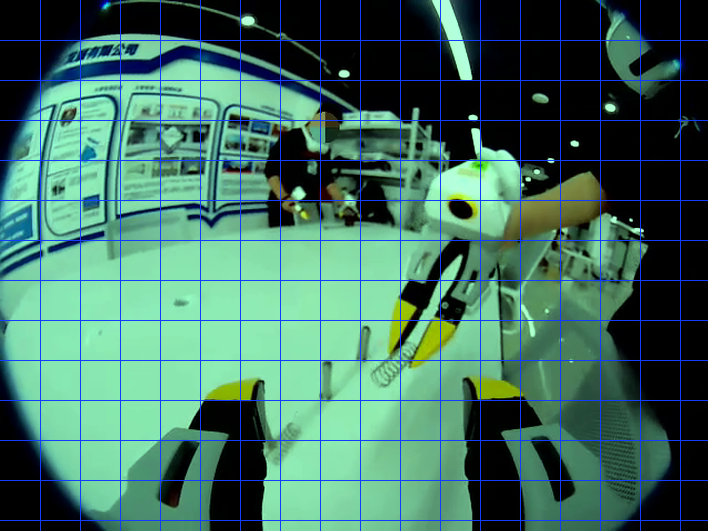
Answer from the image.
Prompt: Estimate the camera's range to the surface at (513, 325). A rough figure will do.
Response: Somewhere near 1.00 m.

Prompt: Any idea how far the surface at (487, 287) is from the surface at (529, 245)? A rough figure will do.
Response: It's about 1.29 m.

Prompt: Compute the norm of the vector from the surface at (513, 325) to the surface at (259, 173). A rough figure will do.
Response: They're about 2.63 m apart.

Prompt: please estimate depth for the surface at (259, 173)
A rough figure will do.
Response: Somewhere near 2.24 m.

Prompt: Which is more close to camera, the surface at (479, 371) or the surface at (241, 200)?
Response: The surface at (479, 371) sits closer.

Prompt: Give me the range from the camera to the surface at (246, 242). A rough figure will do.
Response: 0.91 m or so.

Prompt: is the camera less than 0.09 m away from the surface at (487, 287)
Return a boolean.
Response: false

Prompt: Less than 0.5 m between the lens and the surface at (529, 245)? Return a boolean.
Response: false

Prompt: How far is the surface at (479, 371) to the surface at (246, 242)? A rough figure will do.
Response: About 0.94 m, straight-line.

